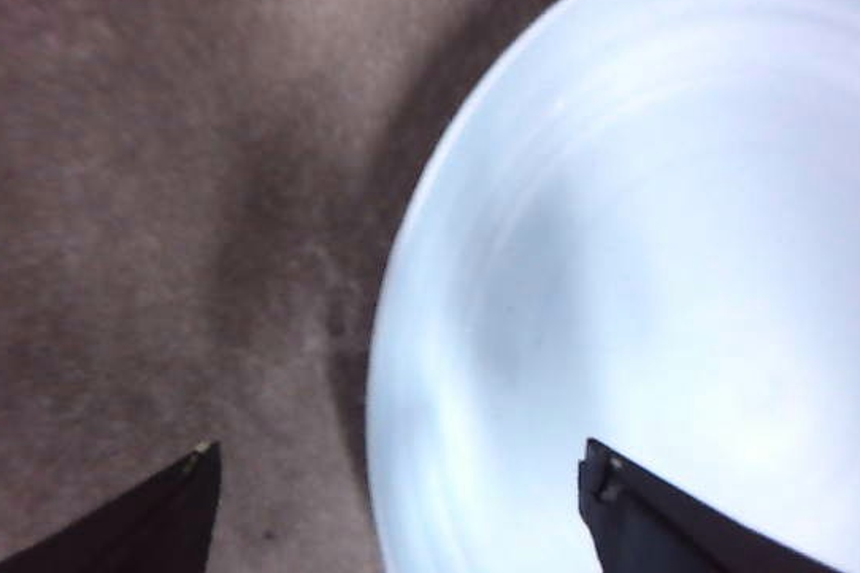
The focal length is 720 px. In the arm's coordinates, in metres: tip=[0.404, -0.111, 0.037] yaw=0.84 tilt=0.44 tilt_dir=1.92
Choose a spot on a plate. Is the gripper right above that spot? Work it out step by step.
Plate: pixel (645, 259)
Spot straight below the gripper: (388, 456)
Gap right in the picture ≈ 0.066 m
Gap up in the picture ≈ 0.042 m
Picture right, in the arm's axes = (cos(yaw), sin(yaw)) = (cos(0.84), sin(0.84)) = (0.667, 0.745)
Picture up, in the arm's axes = (-sin(yaw), cos(yaw)) = (-0.745, 0.667)
Move = gap right · picture right + gap up · picture up = 0.066 · (0.667, 0.745) + 0.042 · (-0.745, 0.667) = (0.013, 0.077) m
Goal = tip + move = (0.404, -0.111) + (0.013, 0.077) = (0.417, -0.034) m
Distance to move = √(0.013² + 0.077²) = 0.078 m
Lined up (within 0.02 m)? 0.078 ≥ 0.02, so no
